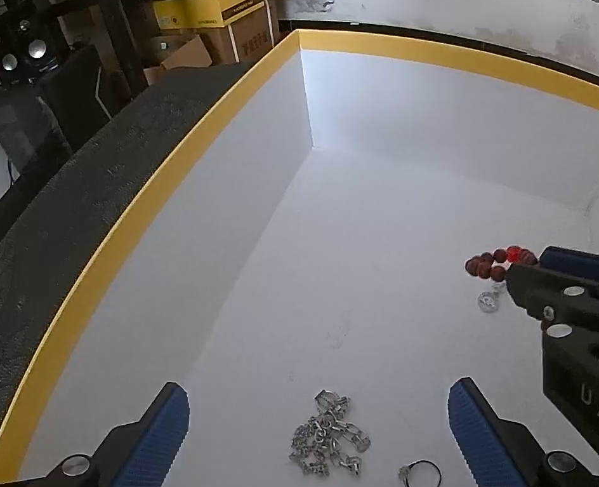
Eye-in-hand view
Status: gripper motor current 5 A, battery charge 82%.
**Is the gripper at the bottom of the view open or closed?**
Open

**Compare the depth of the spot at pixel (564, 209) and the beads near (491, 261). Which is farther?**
spot at pixel (564, 209)

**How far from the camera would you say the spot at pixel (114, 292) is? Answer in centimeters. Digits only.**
14.4

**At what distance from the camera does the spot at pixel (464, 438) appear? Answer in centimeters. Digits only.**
8.5

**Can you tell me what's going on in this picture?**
A gripper is over a white-walled enclosure with a yellow rim, which holds a silver chain, a ring-like item and a beaded bracelet, with another gripper-like device at the right.

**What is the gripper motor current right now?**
The gripper motor current is 5 A.

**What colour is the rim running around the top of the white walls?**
Yellow-orange

